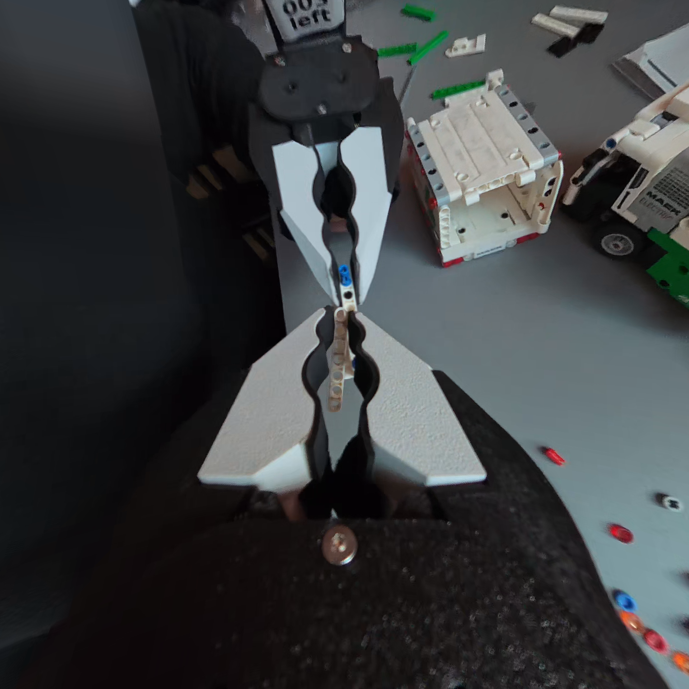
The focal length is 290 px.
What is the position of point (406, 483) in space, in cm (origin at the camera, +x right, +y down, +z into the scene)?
(1.4, 3.2, 6.6)

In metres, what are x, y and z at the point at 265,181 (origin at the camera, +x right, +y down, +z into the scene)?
(-0.046, -0.095, 0.169)

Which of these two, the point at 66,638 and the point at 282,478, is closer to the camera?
the point at 66,638

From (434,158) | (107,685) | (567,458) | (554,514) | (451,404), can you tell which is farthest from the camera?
(434,158)

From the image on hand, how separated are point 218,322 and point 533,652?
0.299 metres

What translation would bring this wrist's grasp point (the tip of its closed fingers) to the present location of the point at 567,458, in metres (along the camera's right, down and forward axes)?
(0.140, 0.086, 0.028)

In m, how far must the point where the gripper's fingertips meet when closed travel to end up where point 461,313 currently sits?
0.120

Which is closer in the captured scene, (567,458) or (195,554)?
(195,554)

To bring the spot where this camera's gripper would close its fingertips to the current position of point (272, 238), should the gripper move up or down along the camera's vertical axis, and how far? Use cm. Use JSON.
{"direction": "up", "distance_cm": 13.3}

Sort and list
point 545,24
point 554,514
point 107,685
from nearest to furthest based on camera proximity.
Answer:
point 107,685
point 554,514
point 545,24

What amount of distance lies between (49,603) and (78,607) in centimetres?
18.3

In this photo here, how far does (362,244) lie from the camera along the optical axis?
16.0 centimetres

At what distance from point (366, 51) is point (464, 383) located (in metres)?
0.219

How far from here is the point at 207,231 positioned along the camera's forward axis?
30.6cm

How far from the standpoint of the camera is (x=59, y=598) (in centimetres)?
15.5

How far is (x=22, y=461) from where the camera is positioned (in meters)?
0.149

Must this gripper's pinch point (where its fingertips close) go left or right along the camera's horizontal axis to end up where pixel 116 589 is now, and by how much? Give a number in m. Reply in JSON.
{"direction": "left", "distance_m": 0.037}

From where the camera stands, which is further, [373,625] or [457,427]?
[457,427]

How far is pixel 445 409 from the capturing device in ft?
0.265

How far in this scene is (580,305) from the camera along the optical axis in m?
0.202

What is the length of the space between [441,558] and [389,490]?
2.5cm

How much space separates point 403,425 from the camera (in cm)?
7.6

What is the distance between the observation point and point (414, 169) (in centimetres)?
24.3

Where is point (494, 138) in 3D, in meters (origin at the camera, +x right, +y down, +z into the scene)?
(0.100, -0.138, 0.193)

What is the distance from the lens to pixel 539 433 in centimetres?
18.9

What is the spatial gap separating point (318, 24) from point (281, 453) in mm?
230

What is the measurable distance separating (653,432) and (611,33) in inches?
13.36
